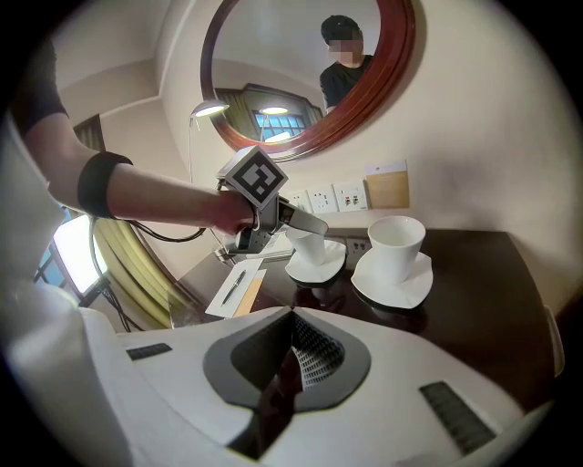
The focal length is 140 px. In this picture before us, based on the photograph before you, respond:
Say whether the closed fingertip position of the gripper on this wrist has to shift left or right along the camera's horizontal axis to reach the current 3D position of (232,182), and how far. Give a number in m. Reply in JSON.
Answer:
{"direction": "left", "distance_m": 0.068}

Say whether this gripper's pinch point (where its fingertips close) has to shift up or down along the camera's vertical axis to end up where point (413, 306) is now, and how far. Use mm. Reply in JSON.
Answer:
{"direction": "down", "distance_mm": 50}

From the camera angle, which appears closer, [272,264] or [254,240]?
[254,240]

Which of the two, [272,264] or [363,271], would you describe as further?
[272,264]

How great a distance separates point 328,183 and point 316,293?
304 millimetres

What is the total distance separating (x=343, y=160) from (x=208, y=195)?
1.079 feet

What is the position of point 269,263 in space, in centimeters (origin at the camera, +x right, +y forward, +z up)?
(-7.4, 41.2, -8.3)

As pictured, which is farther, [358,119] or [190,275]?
[190,275]

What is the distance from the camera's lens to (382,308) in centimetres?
18.0

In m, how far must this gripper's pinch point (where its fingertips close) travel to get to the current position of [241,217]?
0.138

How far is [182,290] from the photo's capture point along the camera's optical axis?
46.1 centimetres

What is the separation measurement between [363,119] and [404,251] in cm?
28.4

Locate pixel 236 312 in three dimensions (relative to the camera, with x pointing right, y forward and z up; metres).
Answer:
(-0.134, 0.286, -0.180)

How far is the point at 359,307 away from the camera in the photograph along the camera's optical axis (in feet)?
0.655

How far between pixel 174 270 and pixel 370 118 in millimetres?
1474

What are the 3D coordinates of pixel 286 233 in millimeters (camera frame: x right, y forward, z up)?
(-15, 306, 6)

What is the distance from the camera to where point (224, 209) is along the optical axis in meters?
0.179

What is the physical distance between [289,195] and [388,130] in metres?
0.365

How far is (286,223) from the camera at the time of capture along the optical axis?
0.219 m

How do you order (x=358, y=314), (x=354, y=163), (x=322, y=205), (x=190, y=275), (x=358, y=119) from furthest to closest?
(x=190, y=275) > (x=322, y=205) > (x=354, y=163) > (x=358, y=119) > (x=358, y=314)

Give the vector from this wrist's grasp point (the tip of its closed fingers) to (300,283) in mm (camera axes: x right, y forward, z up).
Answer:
(22, 193, -54)

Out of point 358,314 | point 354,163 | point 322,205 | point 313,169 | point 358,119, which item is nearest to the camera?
point 358,314

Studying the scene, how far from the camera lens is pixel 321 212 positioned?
17.95 inches

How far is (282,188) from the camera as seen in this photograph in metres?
0.502

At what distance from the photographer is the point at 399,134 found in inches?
8.39

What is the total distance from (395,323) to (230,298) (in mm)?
369

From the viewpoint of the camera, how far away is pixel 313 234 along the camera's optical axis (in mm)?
260
